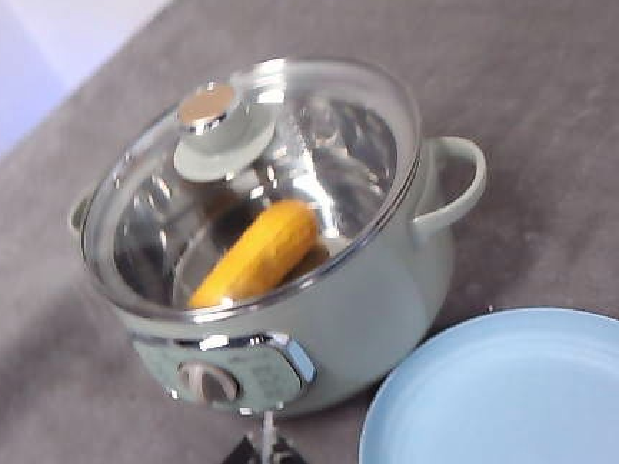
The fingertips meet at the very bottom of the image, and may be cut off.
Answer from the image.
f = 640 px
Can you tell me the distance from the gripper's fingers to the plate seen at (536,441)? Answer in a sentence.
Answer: The gap between the jaw tips and the plate seen at (536,441) is about 0.305 m.
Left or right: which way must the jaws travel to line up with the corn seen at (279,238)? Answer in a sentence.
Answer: Relative to the gripper, the corn seen at (279,238) is on the right.
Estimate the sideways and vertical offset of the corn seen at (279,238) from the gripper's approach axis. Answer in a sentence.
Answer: In the tool frame, pointing the fingers straight at the corn seen at (279,238) calls for a shift of 0.012 m to the right and 0.035 m down.
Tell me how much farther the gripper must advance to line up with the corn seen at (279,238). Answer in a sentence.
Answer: The forward offset of the corn seen at (279,238) from the gripper's fingertips along the gripper's axis is 0.334 m.
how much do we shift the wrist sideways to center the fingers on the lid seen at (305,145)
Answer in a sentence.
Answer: Centering the tool tip on the lid seen at (305,145) calls for a sideways translation of 0.032 m to the right.
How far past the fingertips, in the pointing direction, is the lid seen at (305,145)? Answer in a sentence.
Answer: The forward offset of the lid seen at (305,145) from the gripper's fingertips along the gripper's axis is 0.399 m.
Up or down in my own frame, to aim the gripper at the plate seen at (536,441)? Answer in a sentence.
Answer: To aim directly at the plate seen at (536,441), the end effector must shift, in its own frame, down.
